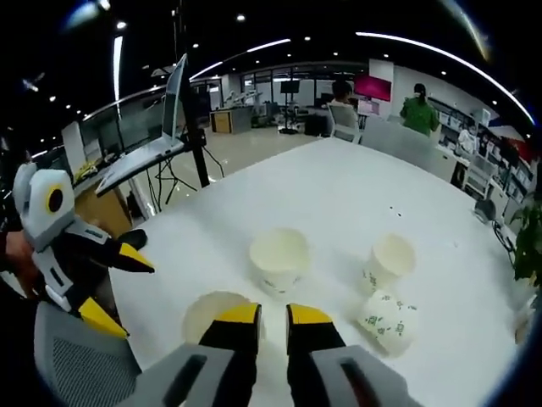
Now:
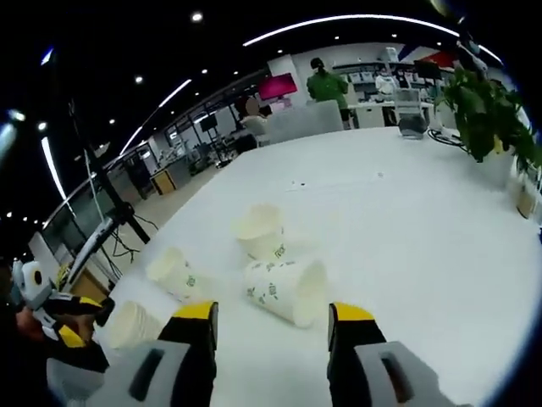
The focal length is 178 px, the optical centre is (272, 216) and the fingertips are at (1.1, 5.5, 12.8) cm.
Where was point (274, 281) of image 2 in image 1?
[403, 321]
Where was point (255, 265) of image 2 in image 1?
[383, 296]
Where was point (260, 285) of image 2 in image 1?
[388, 319]
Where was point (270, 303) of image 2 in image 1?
[387, 336]
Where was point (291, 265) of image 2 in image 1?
[414, 311]
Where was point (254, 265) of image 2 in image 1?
[382, 296]
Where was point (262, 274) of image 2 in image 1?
[392, 309]
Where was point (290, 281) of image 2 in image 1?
[413, 325]
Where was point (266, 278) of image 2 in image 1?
[395, 314]
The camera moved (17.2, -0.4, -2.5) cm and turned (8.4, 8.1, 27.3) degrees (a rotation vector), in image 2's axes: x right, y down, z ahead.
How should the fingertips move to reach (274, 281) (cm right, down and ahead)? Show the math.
Match in image 1: (403, 321)
Lens distortion: too large to triangulate
Depth: about 16.8 cm
Right of the camera: about 0.3 cm
Down from the camera: about 6.5 cm
From the fingertips = (right, down, depth) - fingertips = (0.3, 6.5, 16.8) - (1.1, 5.5, 12.8) = (-0.8, 1.0, 4.0) cm
Between the fingers? no
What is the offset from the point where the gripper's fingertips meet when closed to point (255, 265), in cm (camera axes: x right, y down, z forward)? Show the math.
Match in image 1: (383, 296)
Lens distortion: too large to triangulate
Depth: about 20.5 cm
Right of the camera: about -2.0 cm
Down from the camera: about 5.9 cm
From the fingertips = (right, down, depth) - fingertips = (-2.0, 5.9, 20.5) - (1.1, 5.5, 12.8) = (-3.1, 0.4, 7.7) cm
Between the fingers? no
